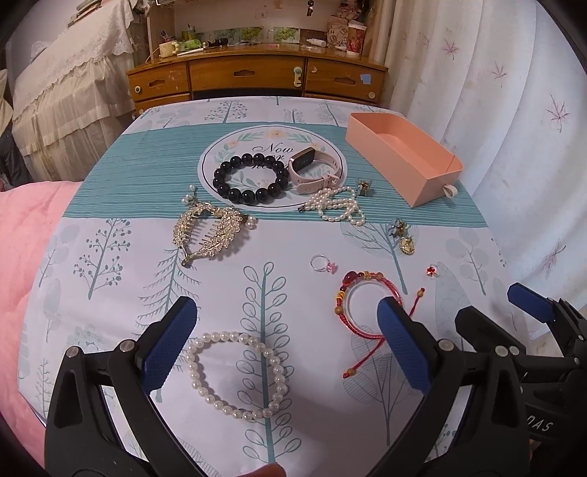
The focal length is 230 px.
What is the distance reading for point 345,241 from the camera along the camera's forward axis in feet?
0.719

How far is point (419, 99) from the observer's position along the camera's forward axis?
54.0 centimetres

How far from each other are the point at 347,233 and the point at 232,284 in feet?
0.403

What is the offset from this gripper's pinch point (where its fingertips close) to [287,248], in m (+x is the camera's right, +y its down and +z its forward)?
(-0.001, -0.019, 0.080)

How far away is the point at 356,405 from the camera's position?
127 millimetres

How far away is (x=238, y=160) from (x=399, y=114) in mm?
461

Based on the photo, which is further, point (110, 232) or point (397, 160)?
point (397, 160)

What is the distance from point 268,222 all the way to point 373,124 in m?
0.281

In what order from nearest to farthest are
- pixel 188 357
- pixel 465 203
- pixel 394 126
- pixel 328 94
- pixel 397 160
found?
pixel 188 357 < pixel 397 160 < pixel 465 203 < pixel 394 126 < pixel 328 94

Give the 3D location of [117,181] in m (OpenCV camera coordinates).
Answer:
(-0.259, -0.076, 0.263)

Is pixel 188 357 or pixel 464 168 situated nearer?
pixel 188 357

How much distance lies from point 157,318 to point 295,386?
125mm

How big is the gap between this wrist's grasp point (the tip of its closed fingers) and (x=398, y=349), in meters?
0.072

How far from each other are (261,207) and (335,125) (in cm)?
24.8

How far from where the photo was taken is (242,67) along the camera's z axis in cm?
73.5

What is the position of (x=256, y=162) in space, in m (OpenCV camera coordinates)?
(-0.042, -0.089, 0.281)

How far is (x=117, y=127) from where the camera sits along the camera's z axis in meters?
0.830

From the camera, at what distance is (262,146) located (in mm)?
315

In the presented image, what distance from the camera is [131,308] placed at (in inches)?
6.29

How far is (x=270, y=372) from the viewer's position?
0.466 feet

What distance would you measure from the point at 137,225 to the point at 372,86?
99.5cm

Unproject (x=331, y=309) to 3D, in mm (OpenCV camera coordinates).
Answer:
(36, 65, 176)

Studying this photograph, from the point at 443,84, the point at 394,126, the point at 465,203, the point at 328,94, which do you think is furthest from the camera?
the point at 328,94

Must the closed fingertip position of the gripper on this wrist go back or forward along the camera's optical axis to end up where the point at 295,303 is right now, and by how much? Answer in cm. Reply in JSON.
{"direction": "forward", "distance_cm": 4.8}

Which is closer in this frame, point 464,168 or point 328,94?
point 464,168

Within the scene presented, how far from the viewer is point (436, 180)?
22.9cm

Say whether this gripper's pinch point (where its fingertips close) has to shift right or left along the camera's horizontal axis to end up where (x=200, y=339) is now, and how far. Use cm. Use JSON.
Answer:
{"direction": "left", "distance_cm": 6.8}
